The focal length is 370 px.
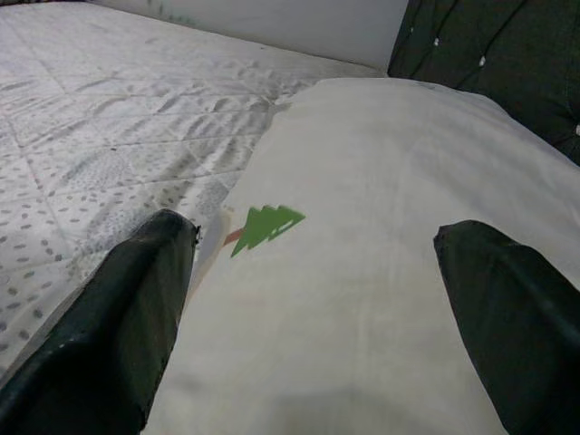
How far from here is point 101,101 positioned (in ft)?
2.00

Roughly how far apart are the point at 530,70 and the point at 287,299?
0.47m

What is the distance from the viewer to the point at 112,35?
3.186ft

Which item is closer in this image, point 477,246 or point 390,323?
point 477,246

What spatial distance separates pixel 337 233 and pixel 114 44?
0.95 metres

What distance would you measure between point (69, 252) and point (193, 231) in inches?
11.33

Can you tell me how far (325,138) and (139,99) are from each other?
50.2cm

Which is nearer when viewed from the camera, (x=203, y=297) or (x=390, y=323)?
(x=390, y=323)

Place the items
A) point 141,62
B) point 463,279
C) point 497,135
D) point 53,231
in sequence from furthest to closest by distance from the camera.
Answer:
1. point 141,62
2. point 53,231
3. point 497,135
4. point 463,279

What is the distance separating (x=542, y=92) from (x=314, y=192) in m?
0.37

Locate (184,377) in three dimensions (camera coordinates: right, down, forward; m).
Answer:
(-0.047, 0.072, 0.164)

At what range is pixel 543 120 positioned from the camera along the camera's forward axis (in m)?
0.42

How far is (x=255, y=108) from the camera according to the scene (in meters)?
0.73

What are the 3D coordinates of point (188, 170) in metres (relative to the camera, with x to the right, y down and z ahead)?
(-0.134, -0.058, 0.492)

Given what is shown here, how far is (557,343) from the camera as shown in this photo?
0.199 feet

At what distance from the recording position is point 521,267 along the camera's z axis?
0.234 ft

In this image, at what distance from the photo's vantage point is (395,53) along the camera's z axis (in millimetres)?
1156

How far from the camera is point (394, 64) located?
114.2 centimetres

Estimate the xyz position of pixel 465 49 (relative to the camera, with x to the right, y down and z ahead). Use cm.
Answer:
(31.0, -29.3, 65.6)

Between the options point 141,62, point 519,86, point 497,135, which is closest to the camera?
point 497,135

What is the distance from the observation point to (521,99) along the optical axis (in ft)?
1.53

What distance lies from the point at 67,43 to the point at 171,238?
38.16 inches

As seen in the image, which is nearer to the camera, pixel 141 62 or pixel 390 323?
pixel 390 323
